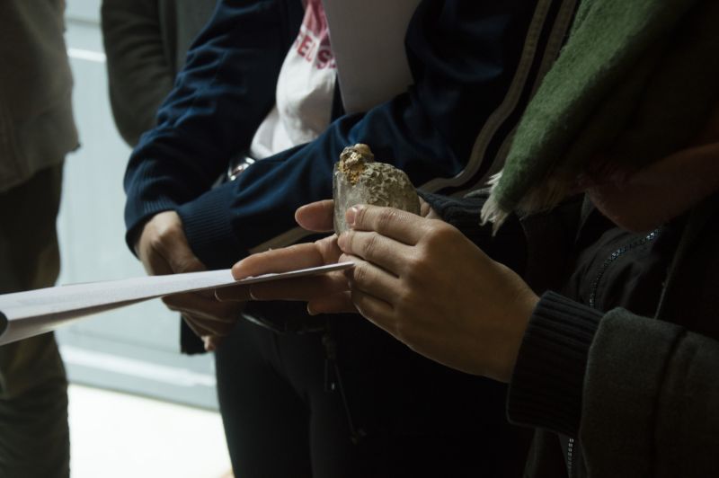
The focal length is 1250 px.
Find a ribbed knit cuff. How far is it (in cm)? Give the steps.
Pixel: (552, 366)
Edges: (539, 427), (568, 299)
Size in pixels = √((568 - 539)² + (427 - 299)²) = 131 px
True size ≈ 8.3 cm
Distance = focal length × true size / size in pixels = 1250 × 8.3 / 131 = 79.2 cm
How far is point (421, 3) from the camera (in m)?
1.020
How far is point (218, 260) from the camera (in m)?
1.128
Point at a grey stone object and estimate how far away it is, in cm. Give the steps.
Pixel: (368, 184)
Edges: (333, 178), (416, 193)
Size in pixels = √((416 - 333)² + (193 - 178)²) = 84 px
True size ≈ 6.3 cm
Distance = focal length × true size / size in pixels = 1250 × 6.3 / 84 = 93.8 cm
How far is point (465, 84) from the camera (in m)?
0.971
